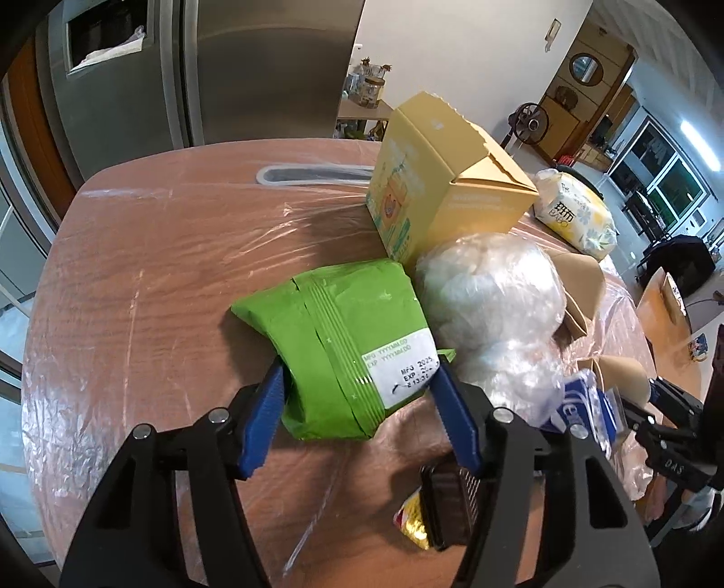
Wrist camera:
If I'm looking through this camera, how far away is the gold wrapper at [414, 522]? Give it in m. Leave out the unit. 0.099
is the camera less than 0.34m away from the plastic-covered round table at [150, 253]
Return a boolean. true
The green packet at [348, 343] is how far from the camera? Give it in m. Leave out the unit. 0.110
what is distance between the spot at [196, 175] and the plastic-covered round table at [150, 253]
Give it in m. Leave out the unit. 0.085
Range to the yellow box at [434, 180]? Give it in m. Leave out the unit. 0.127
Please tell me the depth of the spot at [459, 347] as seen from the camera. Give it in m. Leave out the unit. 0.134
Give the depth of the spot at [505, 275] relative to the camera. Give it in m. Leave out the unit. 0.117
